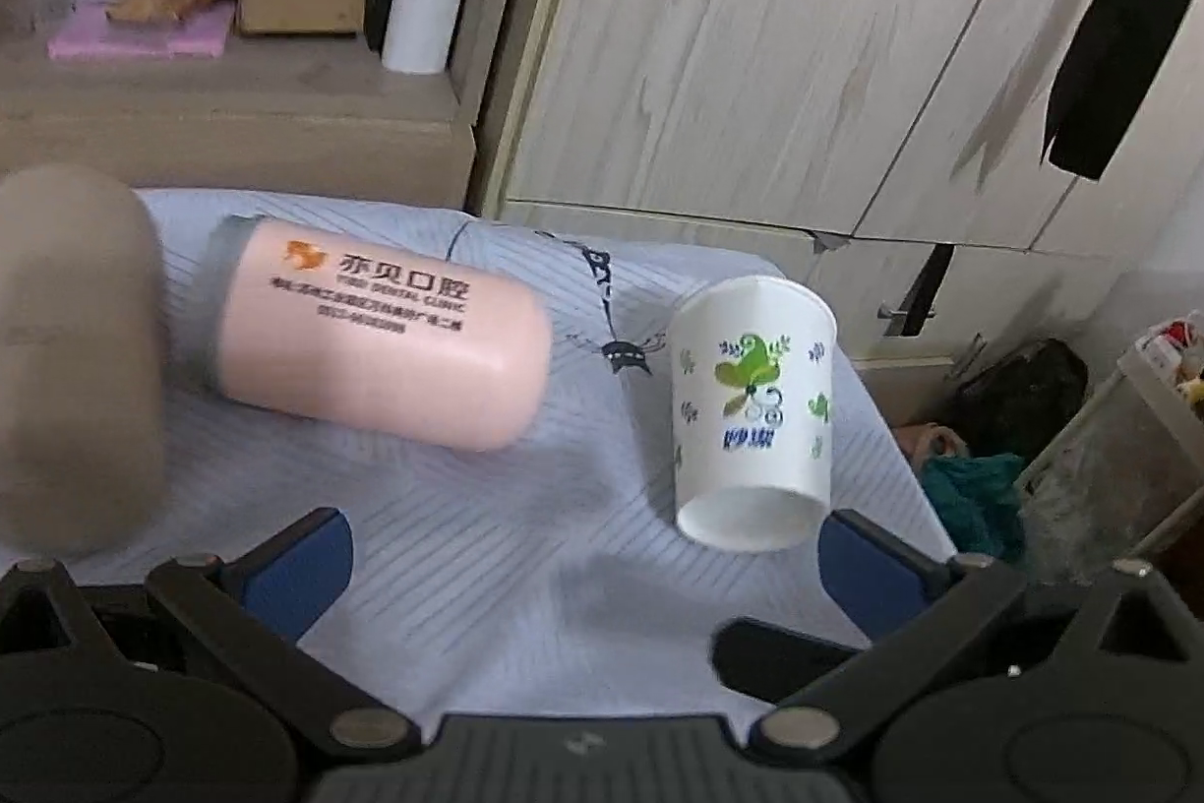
**I'm about to grab the pink cup located at (386, 339). How wide is it?
A: 2.4 inches
B: 3.4 inches**
A: 2.4 inches

**The white paper cup located at (751, 416) — how long is it?
A: 0.9 inches
B: 0.4 inches
C: 1.9 inches
D: 4.0 inches**
D: 4.0 inches

**Which is nearer to the camera, would you say: the cloth-covered table located at (492, 524) or the brown cup located at (48, 367)?
A: the brown cup
B: the cloth-covered table**
A: the brown cup

**Report the point-to-point distance between the pink cup located at (386, 339) and the white paper cup located at (751, 416).
A: 4.7 inches
B: 17.0 inches
C: 8.9 inches**
A: 4.7 inches

